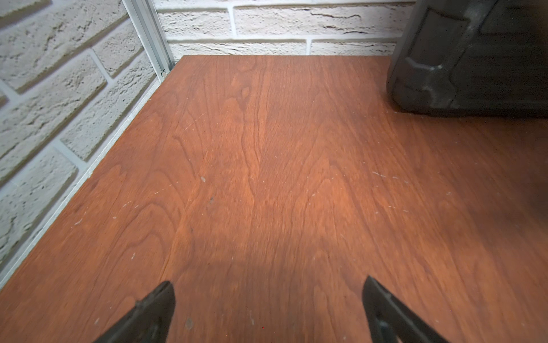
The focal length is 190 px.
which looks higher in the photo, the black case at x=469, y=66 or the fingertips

The black case at x=469, y=66.

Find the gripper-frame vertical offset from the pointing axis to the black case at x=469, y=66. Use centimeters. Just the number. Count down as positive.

-9.3

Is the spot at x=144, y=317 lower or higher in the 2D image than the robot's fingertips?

Lower.

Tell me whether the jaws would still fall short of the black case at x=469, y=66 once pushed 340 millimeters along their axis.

No.

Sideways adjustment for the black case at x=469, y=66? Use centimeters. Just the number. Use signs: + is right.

18.6

